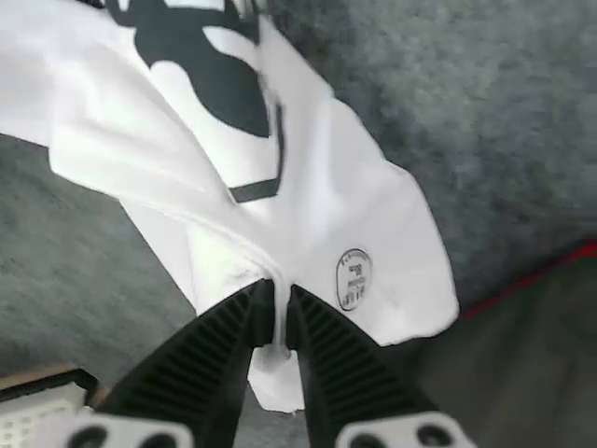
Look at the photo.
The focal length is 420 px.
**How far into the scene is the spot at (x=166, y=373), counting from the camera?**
around 8.9 cm

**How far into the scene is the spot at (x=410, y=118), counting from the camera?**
around 21.6 cm

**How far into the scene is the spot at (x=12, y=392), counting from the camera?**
around 25.2 cm

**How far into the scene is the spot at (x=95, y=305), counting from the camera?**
around 23.9 cm

